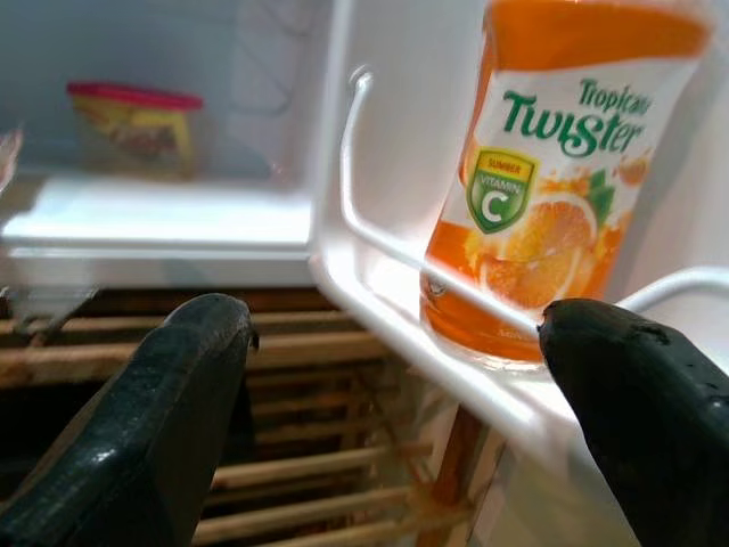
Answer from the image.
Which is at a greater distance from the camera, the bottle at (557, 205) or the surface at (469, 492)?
the surface at (469, 492)
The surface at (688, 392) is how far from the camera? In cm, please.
~6.2 cm
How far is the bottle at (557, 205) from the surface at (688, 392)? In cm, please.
~7.6 cm
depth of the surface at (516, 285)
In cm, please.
~13.6 cm
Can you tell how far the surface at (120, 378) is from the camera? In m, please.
~0.063 m
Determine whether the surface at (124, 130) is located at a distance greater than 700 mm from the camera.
no
